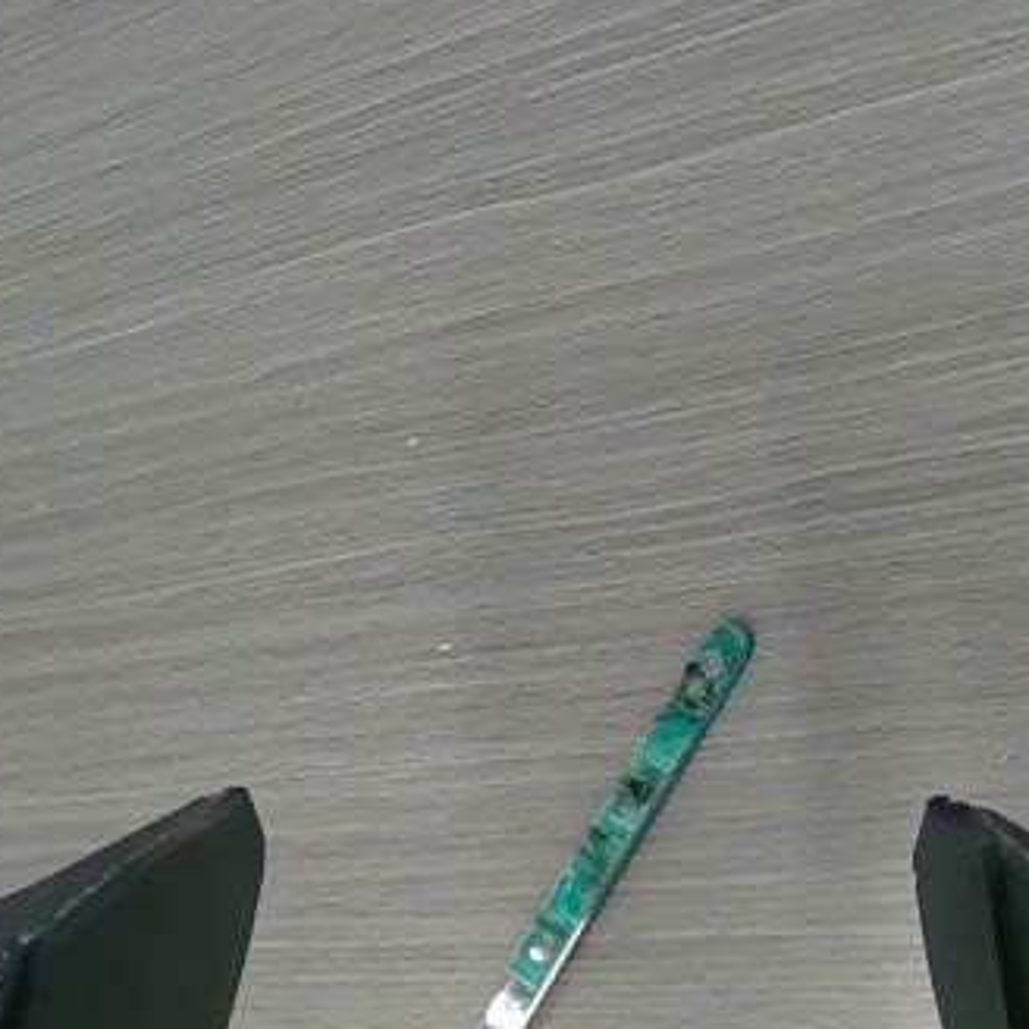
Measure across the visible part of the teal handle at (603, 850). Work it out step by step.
Real span ≈ 11.7 cm
Endpoints: (522, 984), (741, 625)
Span in the image = √((741 - 522)² + (984 - 625)²) = 421 px
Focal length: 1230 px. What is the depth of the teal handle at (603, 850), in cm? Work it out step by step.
Depth = focal length × real span / span in the image = 1230 × 11.7 / 421 = 34.2 cm
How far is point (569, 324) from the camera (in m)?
0.35
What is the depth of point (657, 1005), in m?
0.34
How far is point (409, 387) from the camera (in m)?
0.38
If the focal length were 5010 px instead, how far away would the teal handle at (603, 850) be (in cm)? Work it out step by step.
Depth = focal length × real span / span in the image = 5010 × 11.7 / 421 = 139.2 cm
